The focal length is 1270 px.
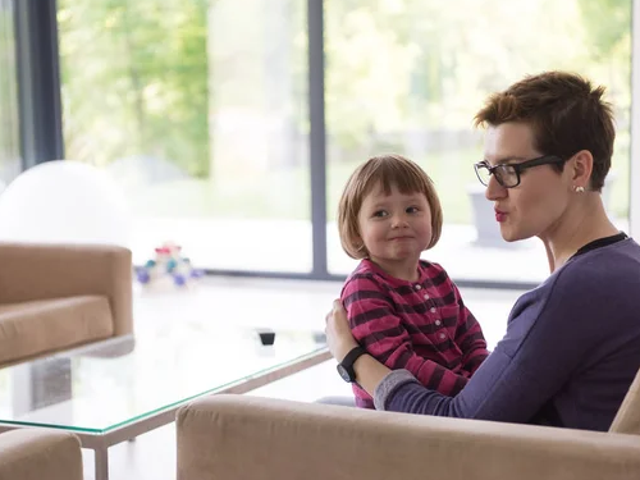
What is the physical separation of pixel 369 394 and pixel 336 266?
195 inches

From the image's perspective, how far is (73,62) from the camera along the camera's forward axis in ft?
24.9

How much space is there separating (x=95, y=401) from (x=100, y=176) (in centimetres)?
367

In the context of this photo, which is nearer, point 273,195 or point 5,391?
point 5,391

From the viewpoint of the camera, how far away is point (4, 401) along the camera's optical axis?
329 centimetres

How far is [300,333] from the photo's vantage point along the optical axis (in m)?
4.09

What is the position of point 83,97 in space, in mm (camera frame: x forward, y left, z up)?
(7609, 1419, 854)

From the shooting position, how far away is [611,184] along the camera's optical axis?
634 cm

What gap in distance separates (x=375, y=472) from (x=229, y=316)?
451 centimetres

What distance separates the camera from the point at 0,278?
4717mm

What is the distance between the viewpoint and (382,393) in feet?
6.71

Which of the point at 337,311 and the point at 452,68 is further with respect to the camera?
the point at 452,68

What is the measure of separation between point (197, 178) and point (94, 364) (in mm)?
3666

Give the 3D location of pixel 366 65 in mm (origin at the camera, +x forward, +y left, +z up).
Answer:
(6816, -250, 933)

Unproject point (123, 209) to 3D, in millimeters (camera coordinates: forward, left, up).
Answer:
(6743, 1045, 163)

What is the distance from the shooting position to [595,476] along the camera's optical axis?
1610 mm

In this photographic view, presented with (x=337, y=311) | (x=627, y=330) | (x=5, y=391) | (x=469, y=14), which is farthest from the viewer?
(x=469, y=14)

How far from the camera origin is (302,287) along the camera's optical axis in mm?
7067

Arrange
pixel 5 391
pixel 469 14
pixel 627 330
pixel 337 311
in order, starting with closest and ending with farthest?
pixel 627 330
pixel 337 311
pixel 5 391
pixel 469 14

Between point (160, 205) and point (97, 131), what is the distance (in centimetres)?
61

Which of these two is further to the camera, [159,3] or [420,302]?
[159,3]

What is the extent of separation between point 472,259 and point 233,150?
1.52 meters

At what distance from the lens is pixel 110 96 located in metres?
7.52
